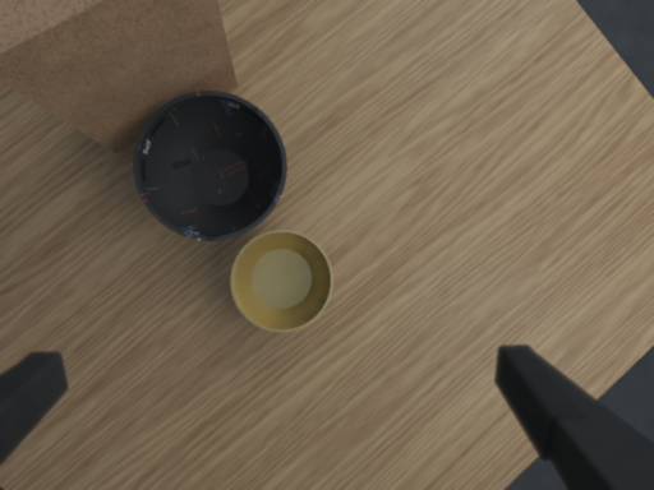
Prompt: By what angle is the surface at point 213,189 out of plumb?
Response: 90 deg.

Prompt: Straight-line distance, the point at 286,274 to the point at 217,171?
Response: 123 millimeters.

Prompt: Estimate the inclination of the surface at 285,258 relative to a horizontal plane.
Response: 0 deg.

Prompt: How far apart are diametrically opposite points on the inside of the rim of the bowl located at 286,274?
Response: 90 millimeters.

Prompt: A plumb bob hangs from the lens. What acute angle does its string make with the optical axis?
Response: 6 deg.

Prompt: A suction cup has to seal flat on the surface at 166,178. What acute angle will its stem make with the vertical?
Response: 54 deg.

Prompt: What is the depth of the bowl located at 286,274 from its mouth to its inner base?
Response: 41 millimeters.

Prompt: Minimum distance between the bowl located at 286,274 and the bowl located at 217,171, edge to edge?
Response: 9 millimeters.

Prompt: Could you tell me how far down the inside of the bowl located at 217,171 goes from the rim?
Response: 60 millimeters.

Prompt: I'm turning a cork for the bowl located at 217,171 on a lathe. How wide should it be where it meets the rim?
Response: 122 millimeters.

